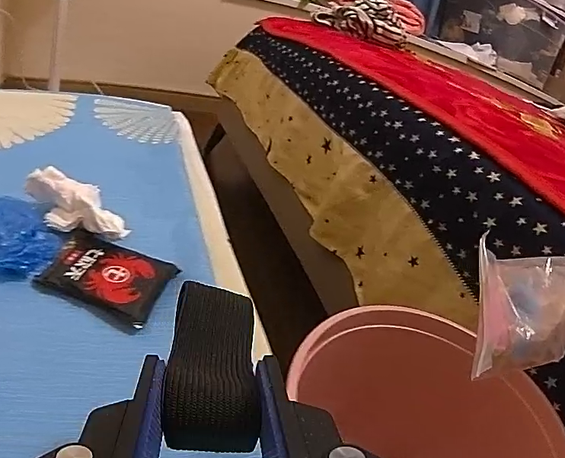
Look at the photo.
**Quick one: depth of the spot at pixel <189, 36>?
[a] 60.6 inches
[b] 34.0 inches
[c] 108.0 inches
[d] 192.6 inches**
[a]

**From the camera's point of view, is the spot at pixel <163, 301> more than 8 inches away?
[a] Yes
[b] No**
[a]

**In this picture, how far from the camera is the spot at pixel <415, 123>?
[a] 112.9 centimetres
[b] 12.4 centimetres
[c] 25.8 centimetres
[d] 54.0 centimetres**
[d]

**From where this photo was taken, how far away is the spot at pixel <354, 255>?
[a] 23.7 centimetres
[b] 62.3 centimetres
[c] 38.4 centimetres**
[b]

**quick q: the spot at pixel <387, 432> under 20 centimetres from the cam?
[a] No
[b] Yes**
[a]

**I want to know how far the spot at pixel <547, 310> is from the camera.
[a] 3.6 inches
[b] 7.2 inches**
[b]

